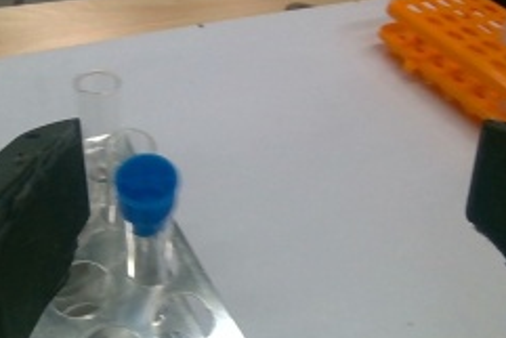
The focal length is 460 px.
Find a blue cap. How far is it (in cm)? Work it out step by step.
Location: (145, 179)
Edges: (146, 154), (146, 236)
Size in pixels = 236 − 154 = 82 px
Real size ≈ 2.1 cm
Depth = focal length × real size / size in pixels = 460 × 2.1 / 82 = 11.8 cm
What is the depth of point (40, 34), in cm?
38.5
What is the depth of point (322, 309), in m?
0.232
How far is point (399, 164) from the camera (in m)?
0.323
